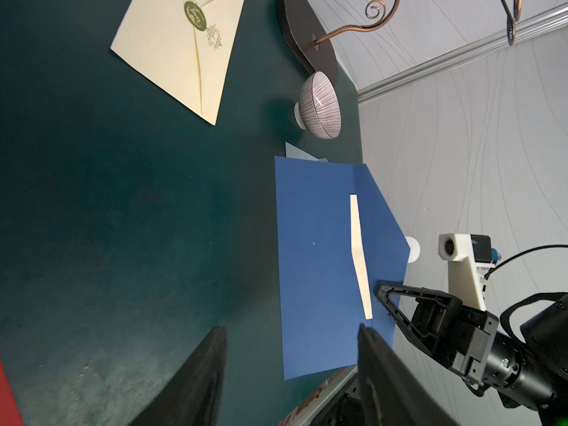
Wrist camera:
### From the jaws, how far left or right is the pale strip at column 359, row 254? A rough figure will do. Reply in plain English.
In the left-right direction, the pale strip at column 359, row 254 is displaced from the claw by 8 cm to the right.

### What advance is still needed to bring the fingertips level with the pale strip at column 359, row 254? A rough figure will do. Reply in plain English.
The forward offset of the pale strip at column 359, row 254 from the gripper's fingertips along the gripper's pointing direction is 17 cm.

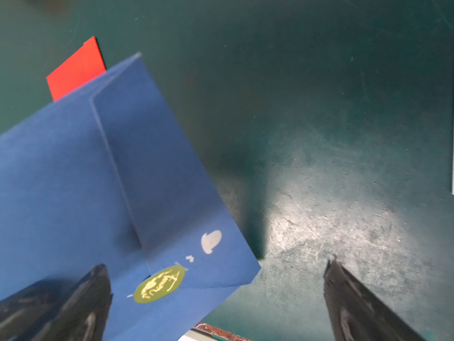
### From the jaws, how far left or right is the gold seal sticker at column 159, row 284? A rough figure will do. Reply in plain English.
In the left-right direction, the gold seal sticker at column 159, row 284 is displaced from the claw by 3 cm to the left.

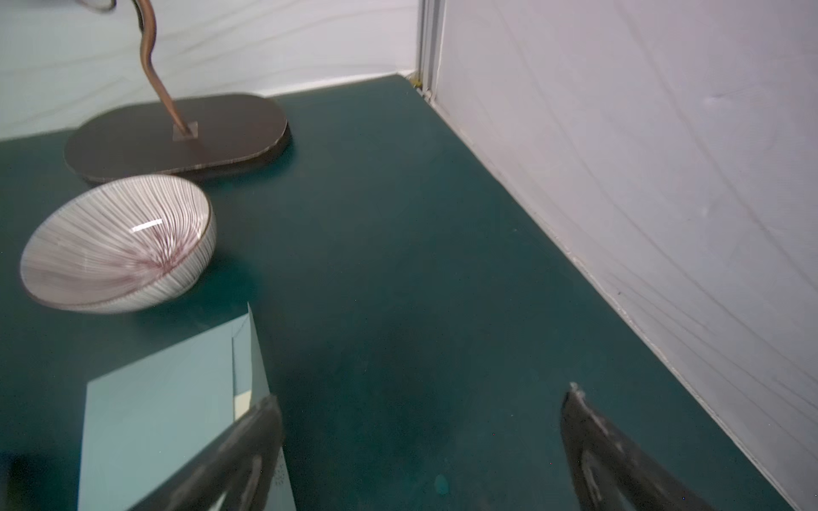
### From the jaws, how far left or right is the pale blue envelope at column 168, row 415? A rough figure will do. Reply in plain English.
In the left-right direction, the pale blue envelope at column 168, row 415 is displaced from the claw by 17 cm to the left.

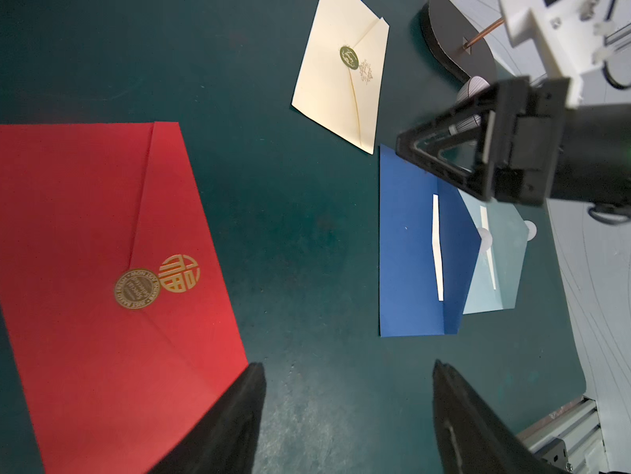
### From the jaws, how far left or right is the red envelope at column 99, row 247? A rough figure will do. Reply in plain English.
In the left-right direction, the red envelope at column 99, row 247 is displaced from the claw by 16 cm to the left.

